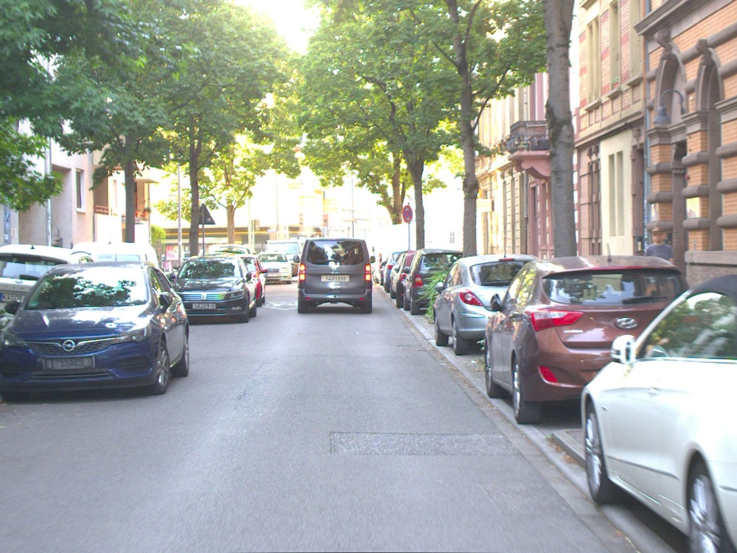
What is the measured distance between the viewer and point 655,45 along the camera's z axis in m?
34.4

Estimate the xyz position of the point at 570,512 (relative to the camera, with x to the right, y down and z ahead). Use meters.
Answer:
(1.20, 1.39, 9.38)

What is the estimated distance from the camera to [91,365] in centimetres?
1641

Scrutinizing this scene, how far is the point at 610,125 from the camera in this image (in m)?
39.5

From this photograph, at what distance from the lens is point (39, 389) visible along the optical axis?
54.5ft

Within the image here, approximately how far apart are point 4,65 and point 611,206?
80.7 feet

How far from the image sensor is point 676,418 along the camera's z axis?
747 cm

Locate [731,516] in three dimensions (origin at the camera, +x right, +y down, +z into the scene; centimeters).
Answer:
(145, 95, 631)

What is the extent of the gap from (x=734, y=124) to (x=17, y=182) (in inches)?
520

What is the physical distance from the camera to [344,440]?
12.9 m

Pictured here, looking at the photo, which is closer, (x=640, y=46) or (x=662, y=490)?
(x=662, y=490)

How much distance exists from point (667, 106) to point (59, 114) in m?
17.6

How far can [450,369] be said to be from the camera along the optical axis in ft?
68.7

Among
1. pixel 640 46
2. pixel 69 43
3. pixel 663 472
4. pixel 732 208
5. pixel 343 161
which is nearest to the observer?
pixel 663 472

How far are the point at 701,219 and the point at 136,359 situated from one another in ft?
49.7

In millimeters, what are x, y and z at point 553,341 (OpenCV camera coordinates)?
(1573, 549, 13421)

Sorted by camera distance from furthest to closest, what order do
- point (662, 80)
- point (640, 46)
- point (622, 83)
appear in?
point (622, 83) > point (640, 46) > point (662, 80)

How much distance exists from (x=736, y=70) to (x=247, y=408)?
13.6 meters

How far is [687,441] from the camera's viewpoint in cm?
715

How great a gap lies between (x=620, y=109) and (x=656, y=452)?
30975 millimetres

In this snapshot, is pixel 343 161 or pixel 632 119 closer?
pixel 632 119

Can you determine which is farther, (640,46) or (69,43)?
(640,46)

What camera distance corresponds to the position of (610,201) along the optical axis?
39.8 metres
